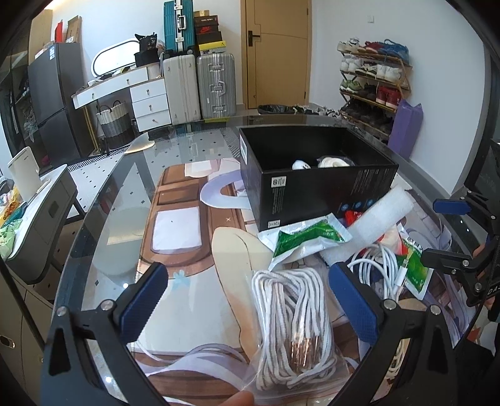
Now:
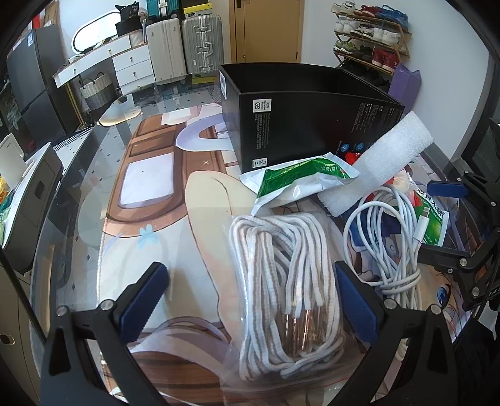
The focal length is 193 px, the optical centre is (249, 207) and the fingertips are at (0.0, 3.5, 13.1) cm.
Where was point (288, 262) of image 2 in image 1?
[294, 304]
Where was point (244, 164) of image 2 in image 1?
[261, 224]
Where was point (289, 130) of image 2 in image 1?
[299, 199]
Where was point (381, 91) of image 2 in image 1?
[381, 145]
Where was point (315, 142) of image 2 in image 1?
[319, 205]
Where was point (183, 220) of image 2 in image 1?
[211, 269]
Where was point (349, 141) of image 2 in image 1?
[349, 202]
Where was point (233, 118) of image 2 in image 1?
[251, 179]
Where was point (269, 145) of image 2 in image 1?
[282, 210]
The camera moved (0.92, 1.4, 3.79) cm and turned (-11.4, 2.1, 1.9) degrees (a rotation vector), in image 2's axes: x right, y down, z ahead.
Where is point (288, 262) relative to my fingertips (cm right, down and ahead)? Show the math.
Match in image 1: (294, 304)
Lens distortion: too large to triangulate
Depth by eye ≈ 9.8 cm
Right of the camera ≈ 2.1 cm
Down from the camera ≈ 2.9 cm
From the fingertips = (right, down, depth) − fingertips = (2.1, 2.9, 9.8) − (0.0, 3.5, 13.1) = (2.1, -0.6, -3.3) cm
Is that point where the fingertips would close? maybe
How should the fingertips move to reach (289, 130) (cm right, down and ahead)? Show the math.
Match in image 1: (299, 199)
Lens distortion: too large to triangulate
Depth by eye ≈ 13.6 cm
Right of the camera ≈ 3.1 cm
Down from the camera ≈ -5.9 cm
From the fingertips = (right, down, depth) − fingertips = (3.1, -5.9, 13.6) − (0.0, 3.5, 13.1) = (3.1, -9.4, 0.5) cm
Is that point where the fingertips would close? no
